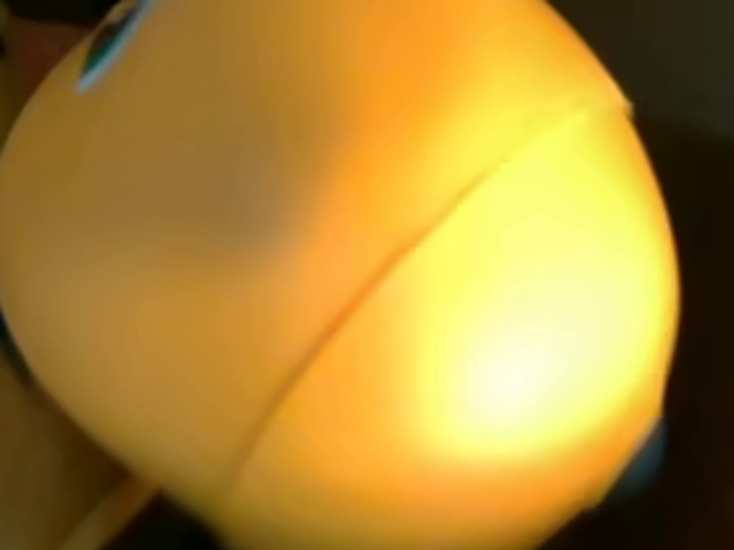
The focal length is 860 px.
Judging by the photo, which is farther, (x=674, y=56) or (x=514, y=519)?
(x=674, y=56)

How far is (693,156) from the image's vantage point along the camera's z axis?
0.148 metres

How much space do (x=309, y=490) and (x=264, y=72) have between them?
0.115 ft

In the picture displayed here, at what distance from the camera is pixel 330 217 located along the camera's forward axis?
0.068 meters

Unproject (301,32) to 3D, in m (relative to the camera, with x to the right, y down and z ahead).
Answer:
(-0.006, -0.021, 0.072)

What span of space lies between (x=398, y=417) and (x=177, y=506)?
29mm

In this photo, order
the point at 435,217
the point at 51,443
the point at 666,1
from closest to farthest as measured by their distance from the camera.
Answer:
the point at 435,217 < the point at 51,443 < the point at 666,1

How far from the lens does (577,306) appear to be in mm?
72

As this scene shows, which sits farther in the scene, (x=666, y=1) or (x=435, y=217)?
(x=666, y=1)

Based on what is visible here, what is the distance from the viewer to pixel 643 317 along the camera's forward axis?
7.5cm

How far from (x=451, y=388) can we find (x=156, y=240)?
1.09 inches

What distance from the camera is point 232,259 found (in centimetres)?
7.0

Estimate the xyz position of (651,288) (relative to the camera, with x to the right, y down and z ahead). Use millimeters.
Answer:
(25, 1, 76)

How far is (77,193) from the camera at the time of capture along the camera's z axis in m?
0.076

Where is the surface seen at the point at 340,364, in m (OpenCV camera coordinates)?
(-0.002, 0.007, 0.068)

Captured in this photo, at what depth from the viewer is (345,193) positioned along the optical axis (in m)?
0.068

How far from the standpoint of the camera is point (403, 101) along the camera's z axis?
0.228ft

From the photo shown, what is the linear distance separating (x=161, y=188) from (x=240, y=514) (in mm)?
28

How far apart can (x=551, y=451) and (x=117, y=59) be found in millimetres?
52

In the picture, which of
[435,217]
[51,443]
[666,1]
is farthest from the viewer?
[666,1]

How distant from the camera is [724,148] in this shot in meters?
0.146
